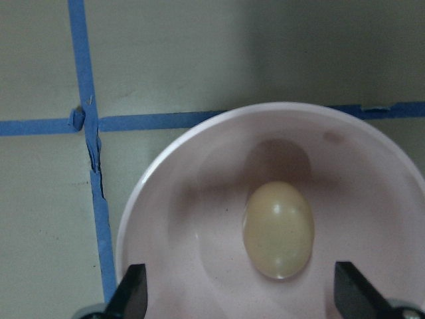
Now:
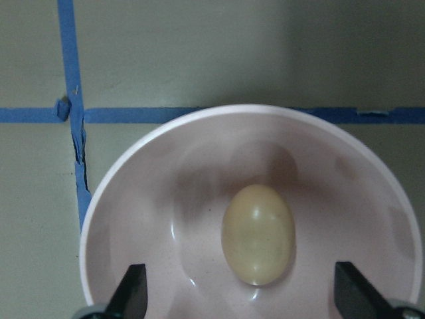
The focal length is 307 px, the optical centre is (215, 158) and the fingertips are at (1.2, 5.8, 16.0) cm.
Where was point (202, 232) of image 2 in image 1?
[221, 232]
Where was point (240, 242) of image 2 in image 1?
[261, 238]
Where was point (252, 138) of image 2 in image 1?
[269, 137]
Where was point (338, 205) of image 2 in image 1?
[355, 196]
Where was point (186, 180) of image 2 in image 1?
[204, 182]
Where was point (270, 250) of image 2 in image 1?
[291, 243]
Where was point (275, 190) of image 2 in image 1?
[293, 185]
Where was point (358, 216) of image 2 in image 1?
[376, 206]
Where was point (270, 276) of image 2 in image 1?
[292, 268]
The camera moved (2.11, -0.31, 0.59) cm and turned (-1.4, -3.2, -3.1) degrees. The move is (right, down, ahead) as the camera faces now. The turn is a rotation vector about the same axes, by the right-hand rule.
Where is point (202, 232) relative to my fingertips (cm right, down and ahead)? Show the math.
Same point in image 1: (221, 232)
Lens distortion: small
Without the rotation = (221, 232) rotated by (1.4, 3.2, 3.1) degrees = (234, 225)
Shift in x = 234 - 202 = 32 px
Pixels from centre = 234 - 215 = 19 px
Depth = (focal length * move right - pixels from centre * move ahead) / shift = (307 * 2.11 - 19 * 0.59) / 32 = (647.77 - 11.21) / 32 = 636.56 / 32 = 19.9 cm
Right of the camera = (x - centre x) * depth / focal length = (202 - 215) * 19.9 / 307 = -0.8 cm
Down from the camera = (y - centre y) * depth / focal length = (232 - 158) * 19.9 / 307 = 4.8 cm
Offset = (right, down, depth) - fingertips = (-0.8, 4.8, 19.9) - (1.2, 5.8, 16.0) = (-2.0, -1.0, 3.9) cm
Between the fingers? no
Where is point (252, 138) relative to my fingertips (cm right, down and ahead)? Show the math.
Same point in image 1: (269, 137)
Lens distortion: small
Without the rotation = (269, 137) rotated by (1.4, 3.2, 3.1) degrees = (288, 133)
Shift in x = 288 - 252 = 36 px
Pixels from centre = 288 - 215 = 73 px
Depth = (focal length * move right - pixels from centre * move ahead) / shift = (307 * 2.11 - 73 * 0.59) / 36 = (647.77 - 43.07) / 36 = 604.7 / 36 = 16.8 cm
Right of the camera = (x - centre x) * depth / focal length = (252 - 215) * 16.8 / 307 = 2.0 cm
Down from the camera = (y - centre y) * depth / focal length = (138 - 158) * 16.8 / 307 = -1.1 cm
Offset = (right, down, depth) - fingertips = (2.0, -1.1, 16.8) - (1.2, 5.8, 16.0) = (0.8, -6.9, 0.8) cm
Between the fingers? no
